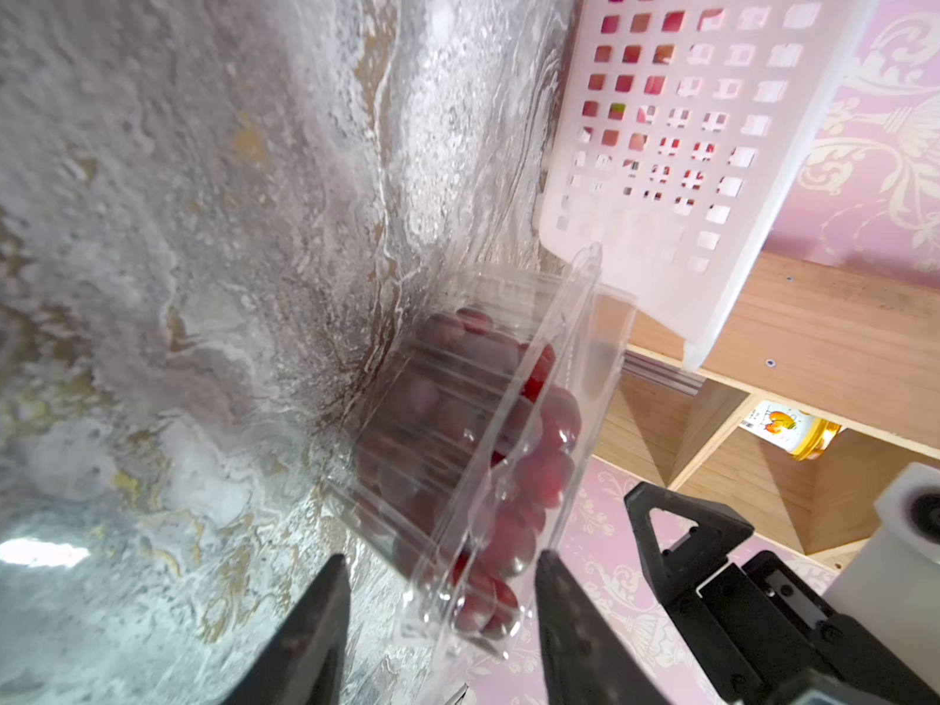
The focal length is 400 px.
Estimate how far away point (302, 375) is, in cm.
11.7
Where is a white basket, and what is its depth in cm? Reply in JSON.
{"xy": [701, 89], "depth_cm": 16.0}
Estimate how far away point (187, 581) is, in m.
0.105
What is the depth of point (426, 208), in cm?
14.3
